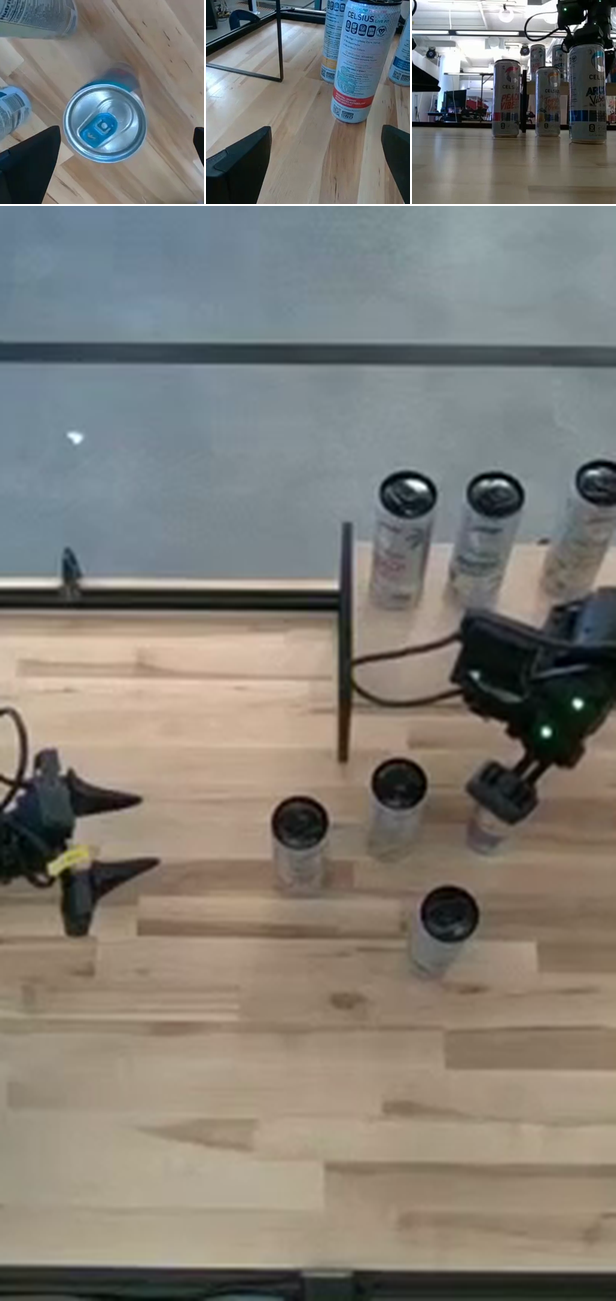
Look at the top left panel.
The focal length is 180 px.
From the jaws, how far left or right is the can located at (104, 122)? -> Left: 0.7 inches.
